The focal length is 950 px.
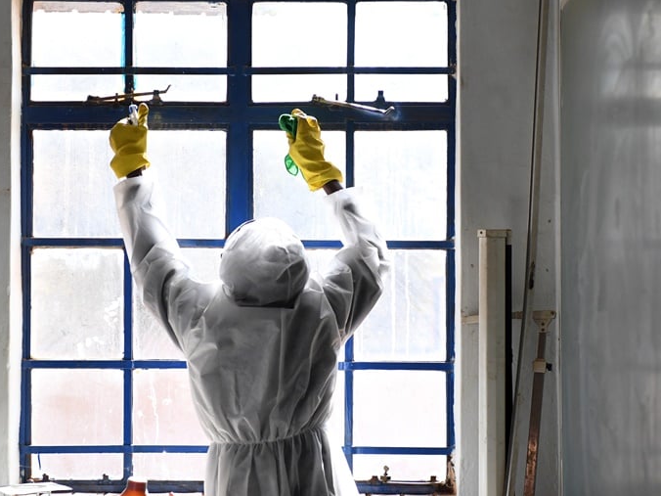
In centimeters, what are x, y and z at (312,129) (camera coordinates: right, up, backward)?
(-5, 33, -269)

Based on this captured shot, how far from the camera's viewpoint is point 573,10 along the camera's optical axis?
8.19 feet

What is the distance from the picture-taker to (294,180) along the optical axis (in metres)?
2.94

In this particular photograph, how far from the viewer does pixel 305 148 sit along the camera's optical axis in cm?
269

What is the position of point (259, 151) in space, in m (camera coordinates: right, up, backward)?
(-0.22, 0.30, -2.94)

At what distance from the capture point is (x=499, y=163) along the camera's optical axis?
2783 millimetres

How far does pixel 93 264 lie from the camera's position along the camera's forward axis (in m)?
2.93

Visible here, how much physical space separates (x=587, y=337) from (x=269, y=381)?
0.80 meters

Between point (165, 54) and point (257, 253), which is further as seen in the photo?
point (165, 54)

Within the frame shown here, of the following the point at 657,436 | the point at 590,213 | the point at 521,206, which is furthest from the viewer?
the point at 521,206

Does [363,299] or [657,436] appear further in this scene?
[363,299]

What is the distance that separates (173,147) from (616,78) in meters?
1.42

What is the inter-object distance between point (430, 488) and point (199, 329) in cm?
94

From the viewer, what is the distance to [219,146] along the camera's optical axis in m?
2.94

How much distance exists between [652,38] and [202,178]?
1.55 m

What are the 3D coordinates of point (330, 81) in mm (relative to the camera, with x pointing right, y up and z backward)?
(1, 514, -2944)

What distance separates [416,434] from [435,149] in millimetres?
881

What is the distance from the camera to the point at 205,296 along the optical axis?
8.18 ft

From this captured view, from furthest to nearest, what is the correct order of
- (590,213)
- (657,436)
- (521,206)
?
1. (521,206)
2. (590,213)
3. (657,436)

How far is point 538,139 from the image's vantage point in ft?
9.01

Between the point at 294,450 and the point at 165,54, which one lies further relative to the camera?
the point at 165,54

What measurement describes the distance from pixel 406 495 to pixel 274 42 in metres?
1.44

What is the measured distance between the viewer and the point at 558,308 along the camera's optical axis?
2.73m
